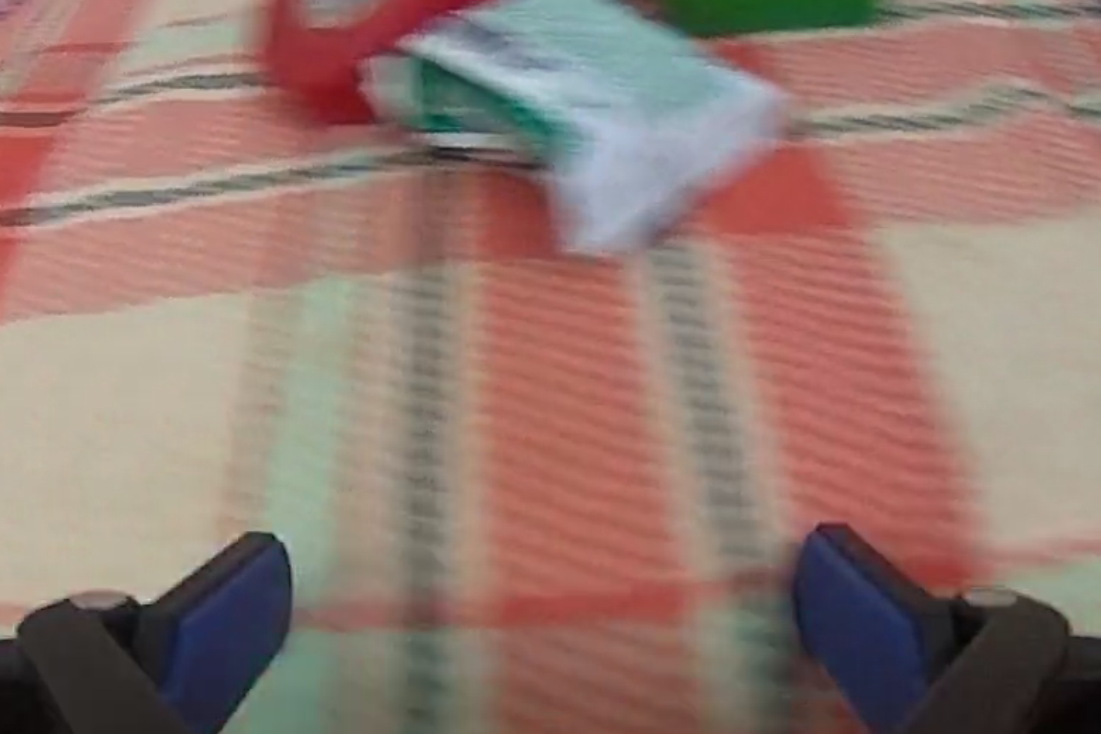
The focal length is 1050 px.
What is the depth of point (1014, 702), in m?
0.08
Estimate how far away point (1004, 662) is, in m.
0.08
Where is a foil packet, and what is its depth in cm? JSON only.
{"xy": [588, 99], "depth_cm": 20.6}
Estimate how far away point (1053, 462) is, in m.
0.16
